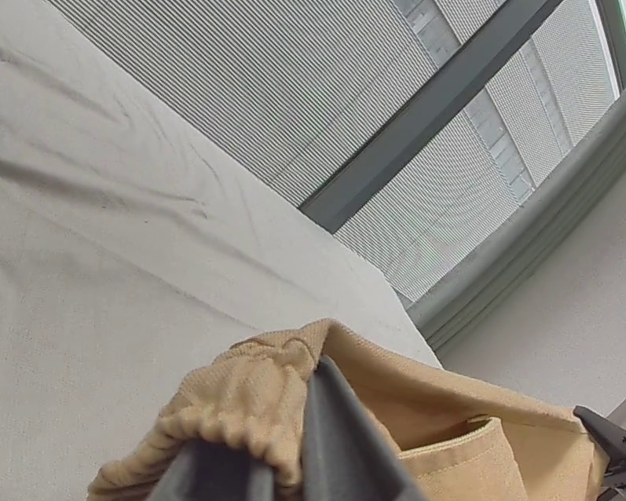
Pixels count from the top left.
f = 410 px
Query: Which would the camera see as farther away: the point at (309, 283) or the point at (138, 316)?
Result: point at (309, 283)
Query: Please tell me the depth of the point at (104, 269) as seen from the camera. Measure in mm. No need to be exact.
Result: 385
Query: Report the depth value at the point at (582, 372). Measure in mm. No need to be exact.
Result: 1679
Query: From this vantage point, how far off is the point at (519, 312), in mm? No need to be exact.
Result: 1936
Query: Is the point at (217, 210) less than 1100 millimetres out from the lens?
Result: yes
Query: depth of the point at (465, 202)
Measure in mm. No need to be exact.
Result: 1686
